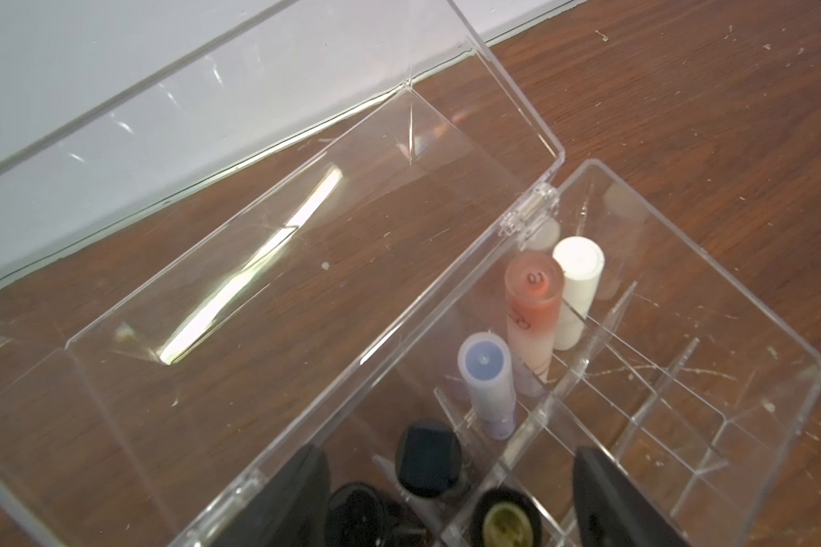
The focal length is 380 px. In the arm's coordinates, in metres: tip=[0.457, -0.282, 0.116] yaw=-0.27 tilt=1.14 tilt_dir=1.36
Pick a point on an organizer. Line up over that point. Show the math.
Organizer: at (123, 410)
Where the gripper would land: (452, 466)
Gap right in the picture ~ -0.205 m
Gap up in the picture ~ 0.046 m
Picture right, in the arm's axes = (cos(yaw), sin(yaw)) = (cos(-0.27), sin(-0.27)) = (0.964, -0.267)
Picture up, in the arm's axes = (-sin(yaw), cos(yaw)) = (0.267, 0.964)
Move = gap right * picture right + gap up * picture up = -0.205 * (0.964, -0.267) + 0.046 * (0.267, 0.964) = (-0.185, 0.099) m
New position = tip + move = (0.457, -0.282) + (-0.185, 0.099) = (0.272, -0.183) m
Length of the move = sqrt((-0.185)**2 + 0.099**2) = 0.210 m
Lined up before moving (within 0.02 m)? 0.210 >= 0.02, so no
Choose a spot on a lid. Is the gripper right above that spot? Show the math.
Lid: at (270, 304)
Where the gripper would land: (452, 466)
Gap right in the picture ~ -0.128 m
Gap up in the picture ~ 0.104 m
Picture right, in the arm's axes = (cos(yaw), sin(yaw)) = (cos(-0.27), sin(-0.27)) = (0.964, -0.267)
Picture up, in the arm's axes = (-sin(yaw), cos(yaw)) = (0.267, 0.964)
Move = gap right * picture right + gap up * picture up = -0.128 * (0.964, -0.267) + 0.104 * (0.267, 0.964) = (-0.096, 0.134) m
New position = tip + move = (0.457, -0.282) + (-0.096, 0.134) = (0.361, -0.148) m
Length of the move = sqrt((-0.096)**2 + 0.134**2) = 0.165 m
Lined up (within 0.02 m)? 0.165 >= 0.02, so no
